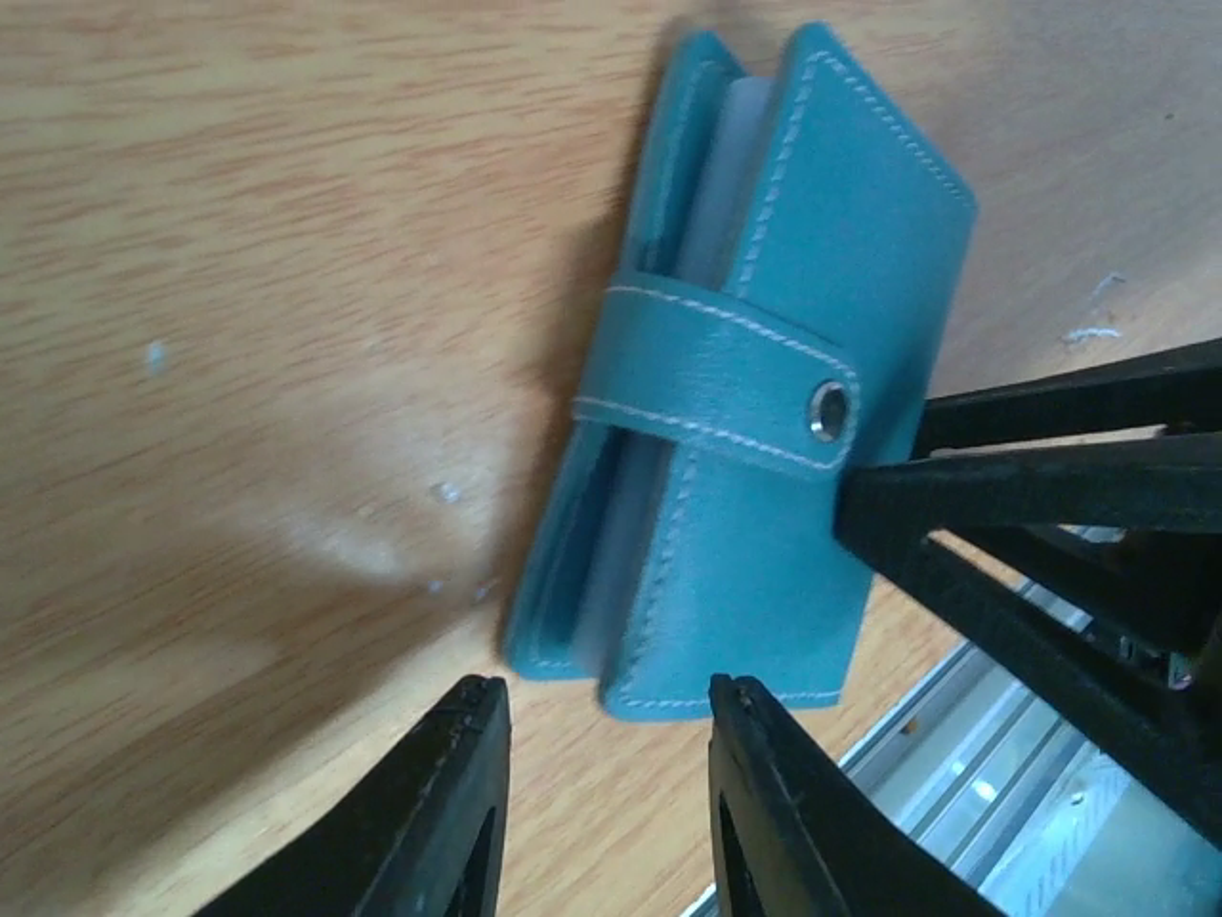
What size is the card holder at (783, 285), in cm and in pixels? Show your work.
True size ≈ 10.4 cm
Opposite edges: (657, 719), (847, 52)
Size in the image = sqrt((847 - 657)^2 + (719 - 52)^2) = 694 px
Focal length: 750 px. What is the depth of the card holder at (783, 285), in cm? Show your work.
Distance from the camera = focal length * true size / size in the image = 750 * 10.4 / 694 = 11.2 cm
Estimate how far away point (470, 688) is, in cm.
8.7
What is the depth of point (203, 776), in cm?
9.2
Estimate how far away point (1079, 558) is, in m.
0.156
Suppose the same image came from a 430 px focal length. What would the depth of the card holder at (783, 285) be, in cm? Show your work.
Distance from the camera = focal length * true size / size in the image = 430 * 10.4 / 694 = 6.4 cm
